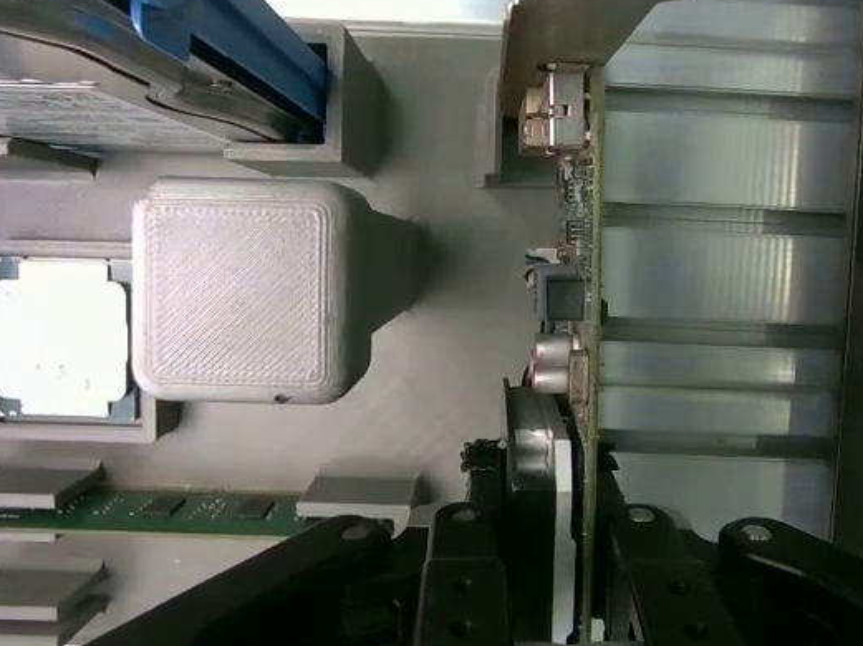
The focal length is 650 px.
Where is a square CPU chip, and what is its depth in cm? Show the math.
Pixel: (60, 338)
Opposite edges: (65, 259), (65, 419)
Size in pixels = 419 - 259 = 160 px
Actual size ~ 5.2 cm
Depth = focal length * actual size / size in pixels = 650 * 5.2 / 160 = 21.1 cm
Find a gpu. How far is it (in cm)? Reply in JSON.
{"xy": [575, 284], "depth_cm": 13.0}
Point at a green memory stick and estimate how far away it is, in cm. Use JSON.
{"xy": [136, 509], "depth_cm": 20.8}
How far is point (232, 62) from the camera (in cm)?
12.4
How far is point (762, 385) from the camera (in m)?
0.229
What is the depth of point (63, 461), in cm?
22.0
